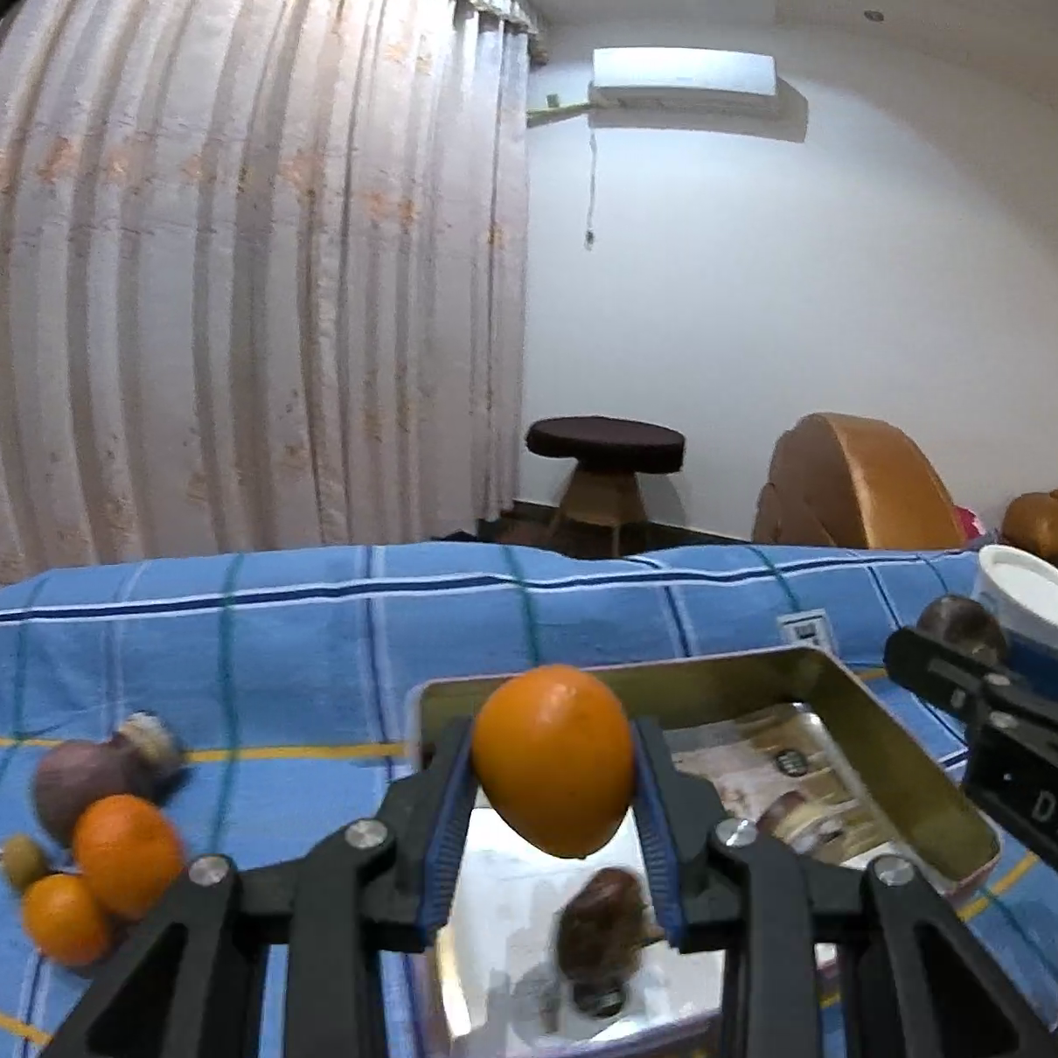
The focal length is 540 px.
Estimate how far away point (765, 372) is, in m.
2.047
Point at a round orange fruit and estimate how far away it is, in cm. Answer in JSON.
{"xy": [554, 757], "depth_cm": 9.5}
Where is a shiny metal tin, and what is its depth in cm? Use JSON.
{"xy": [900, 753], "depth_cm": 18.8}
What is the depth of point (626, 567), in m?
0.287
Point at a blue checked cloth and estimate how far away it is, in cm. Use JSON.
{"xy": [261, 648], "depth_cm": 23.4}
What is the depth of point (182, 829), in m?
0.172
